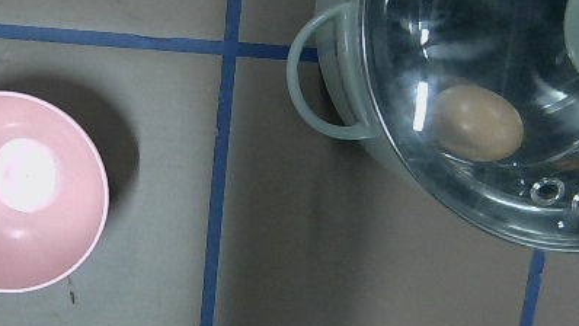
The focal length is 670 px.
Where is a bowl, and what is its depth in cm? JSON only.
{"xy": [3, 175], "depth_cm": 48.1}
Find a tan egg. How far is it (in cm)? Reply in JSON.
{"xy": [474, 124], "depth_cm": 40.5}
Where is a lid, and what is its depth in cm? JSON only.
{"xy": [506, 8], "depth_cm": 41.0}
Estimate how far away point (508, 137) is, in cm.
40.2
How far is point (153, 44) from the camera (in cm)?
46.8
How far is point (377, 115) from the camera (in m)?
0.345
